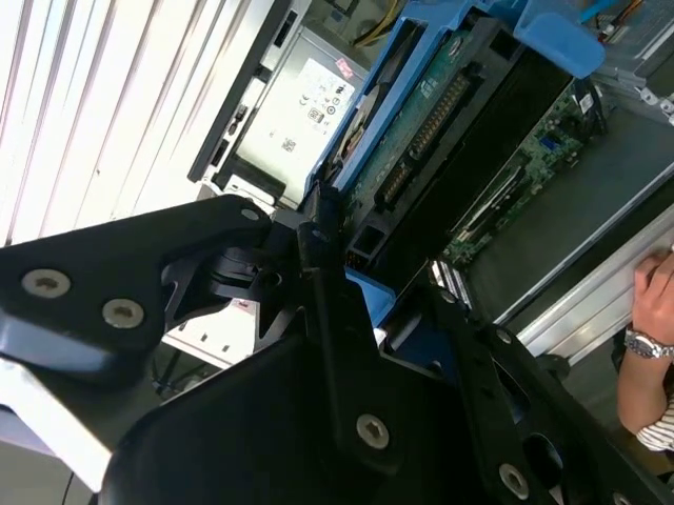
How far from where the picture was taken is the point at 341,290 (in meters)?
0.098

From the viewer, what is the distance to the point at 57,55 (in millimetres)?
475

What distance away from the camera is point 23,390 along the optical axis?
6.6 cm

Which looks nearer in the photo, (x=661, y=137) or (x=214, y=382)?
(x=214, y=382)

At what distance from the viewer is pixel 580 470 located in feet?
0.286

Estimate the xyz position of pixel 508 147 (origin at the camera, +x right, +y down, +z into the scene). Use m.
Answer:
(0.048, -0.028, 0.116)

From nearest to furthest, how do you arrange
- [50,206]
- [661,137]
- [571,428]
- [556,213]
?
1. [571,428]
2. [661,137]
3. [556,213]
4. [50,206]

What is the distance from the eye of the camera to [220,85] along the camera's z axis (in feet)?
1.068

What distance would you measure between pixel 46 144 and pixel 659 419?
41.79 inches

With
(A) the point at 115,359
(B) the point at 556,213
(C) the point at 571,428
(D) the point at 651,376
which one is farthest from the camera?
(D) the point at 651,376

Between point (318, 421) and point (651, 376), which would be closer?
point (318, 421)

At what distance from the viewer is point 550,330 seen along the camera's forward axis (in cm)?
65.8

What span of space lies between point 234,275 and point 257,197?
26.7 cm

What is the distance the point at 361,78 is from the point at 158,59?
27.9 cm

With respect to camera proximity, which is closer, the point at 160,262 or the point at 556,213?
the point at 160,262

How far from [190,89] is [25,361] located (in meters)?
0.486

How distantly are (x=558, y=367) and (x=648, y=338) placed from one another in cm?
13.5

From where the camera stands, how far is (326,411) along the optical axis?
0.068 metres

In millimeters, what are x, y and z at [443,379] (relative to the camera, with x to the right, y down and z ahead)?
(25, 30, 96)

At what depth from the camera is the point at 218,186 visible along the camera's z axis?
0.365m

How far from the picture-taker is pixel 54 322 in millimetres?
64

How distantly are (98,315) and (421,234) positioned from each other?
9.2 centimetres

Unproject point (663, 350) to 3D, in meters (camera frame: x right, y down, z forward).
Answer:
(0.485, 0.150, 0.608)
